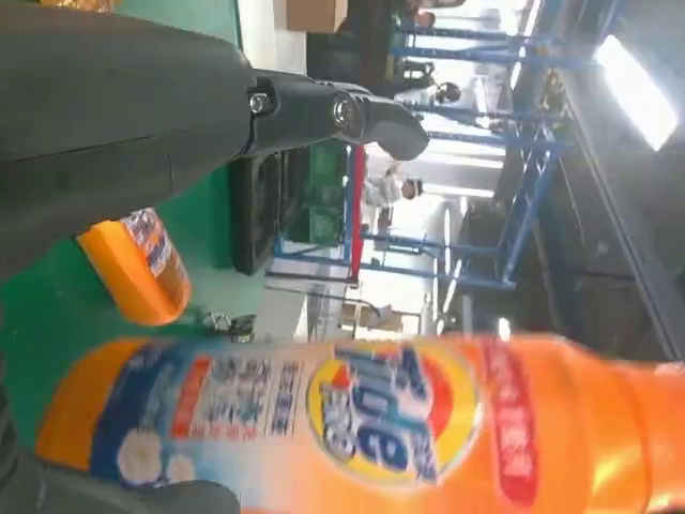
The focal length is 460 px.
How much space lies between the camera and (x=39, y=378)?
37.0cm

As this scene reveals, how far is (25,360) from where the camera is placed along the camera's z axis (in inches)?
13.84

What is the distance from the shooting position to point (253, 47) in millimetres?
796

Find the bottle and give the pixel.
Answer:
(378, 419)

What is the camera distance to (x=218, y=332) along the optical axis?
770 mm
